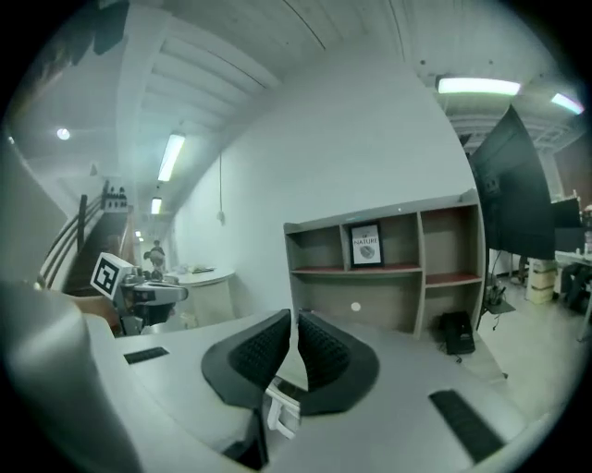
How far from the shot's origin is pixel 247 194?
3.873 feet

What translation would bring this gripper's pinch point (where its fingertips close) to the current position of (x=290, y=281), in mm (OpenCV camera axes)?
(-18, 192, 663)

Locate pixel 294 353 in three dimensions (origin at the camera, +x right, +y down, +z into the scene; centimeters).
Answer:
(-0.3, 52.2, 52.5)

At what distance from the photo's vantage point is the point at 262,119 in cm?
106.1

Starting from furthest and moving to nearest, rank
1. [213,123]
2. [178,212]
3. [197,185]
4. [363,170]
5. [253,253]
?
[178,212], [197,185], [213,123], [253,253], [363,170]

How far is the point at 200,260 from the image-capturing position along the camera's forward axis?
193.4 centimetres

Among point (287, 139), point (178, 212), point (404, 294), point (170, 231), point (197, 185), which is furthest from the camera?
point (170, 231)

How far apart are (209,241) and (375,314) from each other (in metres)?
1.935

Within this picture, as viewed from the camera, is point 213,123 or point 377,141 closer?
point 377,141

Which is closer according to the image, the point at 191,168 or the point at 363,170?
the point at 363,170

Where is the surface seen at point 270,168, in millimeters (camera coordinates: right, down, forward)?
(-193, -544, 1009)

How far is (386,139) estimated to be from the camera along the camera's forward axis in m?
0.549

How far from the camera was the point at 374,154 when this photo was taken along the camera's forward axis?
1.949 feet

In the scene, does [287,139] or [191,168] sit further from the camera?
[191,168]

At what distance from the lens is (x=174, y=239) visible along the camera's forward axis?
3352mm

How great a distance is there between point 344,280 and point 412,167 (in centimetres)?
66.3

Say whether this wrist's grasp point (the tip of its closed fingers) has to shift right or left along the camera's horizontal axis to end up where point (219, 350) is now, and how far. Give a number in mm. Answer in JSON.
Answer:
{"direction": "left", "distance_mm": 28}

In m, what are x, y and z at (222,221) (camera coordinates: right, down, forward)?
(-0.824, -0.193, 1.463)

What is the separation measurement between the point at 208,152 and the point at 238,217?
1.479m

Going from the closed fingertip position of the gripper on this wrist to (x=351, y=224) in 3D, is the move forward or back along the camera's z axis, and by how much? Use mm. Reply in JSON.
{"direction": "forward", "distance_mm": 554}

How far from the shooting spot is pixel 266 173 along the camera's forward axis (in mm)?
1032

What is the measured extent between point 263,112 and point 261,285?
1.614m

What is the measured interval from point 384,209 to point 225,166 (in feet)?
5.449

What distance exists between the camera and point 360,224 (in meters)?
0.651

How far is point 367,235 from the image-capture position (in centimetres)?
62.5

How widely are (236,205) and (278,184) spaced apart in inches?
22.27

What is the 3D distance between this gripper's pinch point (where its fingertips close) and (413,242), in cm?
67.1
